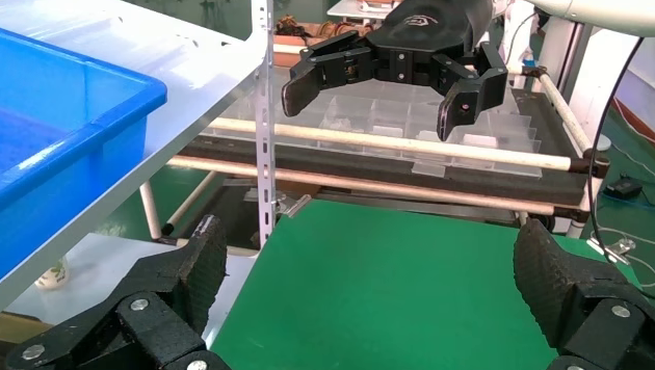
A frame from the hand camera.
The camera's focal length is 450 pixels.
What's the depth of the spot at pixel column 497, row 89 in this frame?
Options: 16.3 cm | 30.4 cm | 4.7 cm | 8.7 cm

30.4 cm

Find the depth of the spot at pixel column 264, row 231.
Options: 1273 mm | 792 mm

792 mm

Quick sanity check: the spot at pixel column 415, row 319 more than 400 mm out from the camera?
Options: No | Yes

Yes

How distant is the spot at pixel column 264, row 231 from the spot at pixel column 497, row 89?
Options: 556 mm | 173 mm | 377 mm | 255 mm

556 mm

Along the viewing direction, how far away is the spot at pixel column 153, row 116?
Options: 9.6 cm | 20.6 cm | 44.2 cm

44.2 cm

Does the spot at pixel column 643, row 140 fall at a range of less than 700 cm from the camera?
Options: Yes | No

Yes

